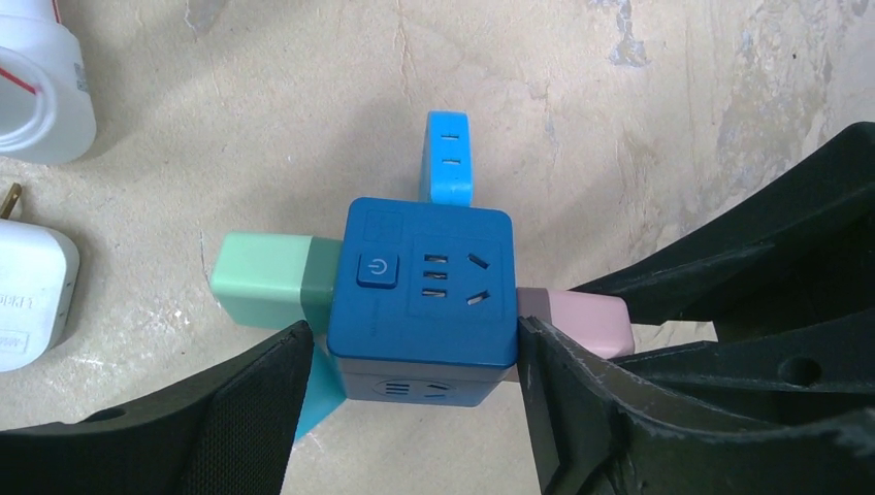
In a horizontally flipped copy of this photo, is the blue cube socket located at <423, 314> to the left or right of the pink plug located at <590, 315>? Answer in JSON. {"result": "right"}
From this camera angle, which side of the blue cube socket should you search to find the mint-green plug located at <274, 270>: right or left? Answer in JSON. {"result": "left"}
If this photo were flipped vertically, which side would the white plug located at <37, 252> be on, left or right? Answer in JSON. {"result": "left"}
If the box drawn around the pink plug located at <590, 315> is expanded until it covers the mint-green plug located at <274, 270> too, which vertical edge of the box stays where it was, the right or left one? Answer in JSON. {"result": "right"}
